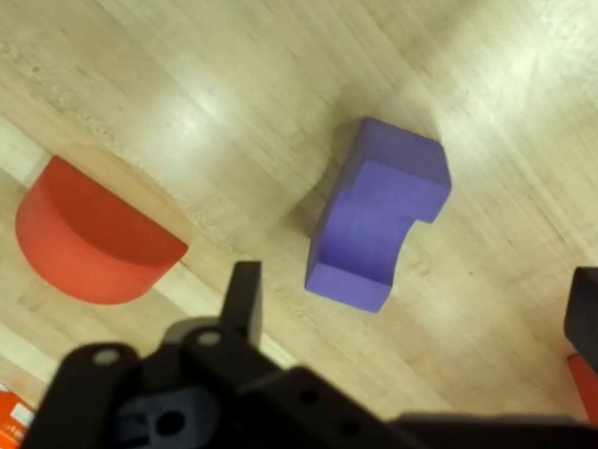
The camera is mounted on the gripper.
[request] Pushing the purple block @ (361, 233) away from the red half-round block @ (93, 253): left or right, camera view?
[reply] Right.
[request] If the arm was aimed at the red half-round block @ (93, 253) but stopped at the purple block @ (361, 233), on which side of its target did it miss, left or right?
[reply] Right.
